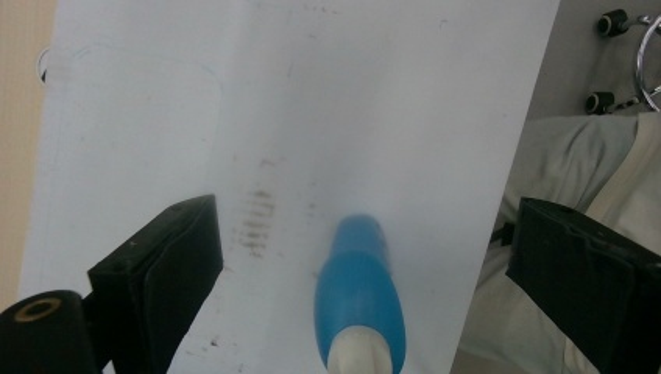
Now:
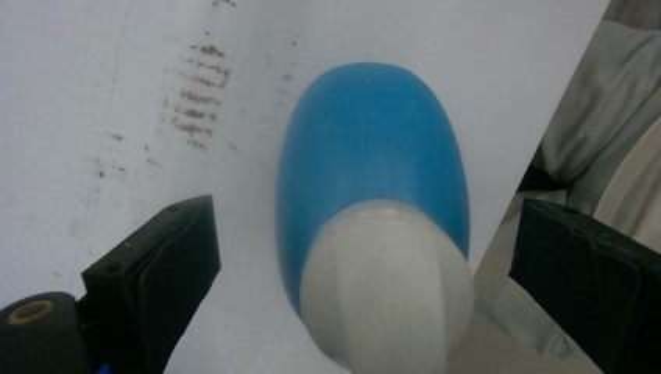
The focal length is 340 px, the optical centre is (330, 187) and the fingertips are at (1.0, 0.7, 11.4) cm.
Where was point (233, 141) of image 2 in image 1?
[279, 250]
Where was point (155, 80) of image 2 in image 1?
[226, 216]
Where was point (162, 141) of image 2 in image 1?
[234, 254]
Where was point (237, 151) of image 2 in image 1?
[283, 257]
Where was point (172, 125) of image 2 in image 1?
[239, 244]
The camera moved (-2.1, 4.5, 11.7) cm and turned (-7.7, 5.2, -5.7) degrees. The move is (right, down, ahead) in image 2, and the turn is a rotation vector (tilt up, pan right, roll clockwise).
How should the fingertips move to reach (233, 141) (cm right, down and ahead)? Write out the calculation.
Same point in image 1: (279, 250)
Lens distortion: small
Without the rotation = (279, 250) rotated by (7.7, -5.2, 5.7) degrees = (244, 197)
Shift in y = 197 - 141 = 56 px
Pixels from centre = 197 - 187 = 10 px
Depth = (focal length × move down - pixels from centre × move ahead) / shift = (340 × 4.5 - 10 × 11.7) / 56 = (1530 - 117) / 56 = 1413 / 56 = 25.2 cm
Right of the camera = (x - centre x) × depth / focal length = (233 - 330) × 25.2 / 340 = -7.2 cm
Down from the camera = (y - centre y) × depth / focal length = (141 - 187) × 25.2 / 340 = -3.4 cm
From the fingertips = (right, down, depth) - fingertips = (-7.2, -3.4, 25.2) - (1.0, 0.7, 11.4) = (-8.2, -4.1, 13.8) cm
Between the fingers? no
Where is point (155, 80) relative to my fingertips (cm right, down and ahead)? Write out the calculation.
Same point in image 1: (226, 216)
Lens distortion: small
Without the rotation = (226, 216) rotated by (7.7, -5.2, 5.7) degrees = (191, 158)
Shift in y = 158 - 80 = 78 px
Pixels from centre = 158 - 187 = -29 px
Depth = (focal length × move down - pixels from centre × move ahead) / shift = (340 × 4.5 - (-29) × 11.7) / 78 = (1530 - (-339.3)) / 78 = 1869.3 / 78 = 24.0 cm
Right of the camera ≈ -12.5 cm
Down from the camera ≈ -7.7 cm
From the fingertips = (right, down, depth) - fingertips = (-12.5, -7.7, 24.0) - (1.0, 0.7, 11.4) = (-13.5, -8.4, 12.6) cm
Between the fingers? no
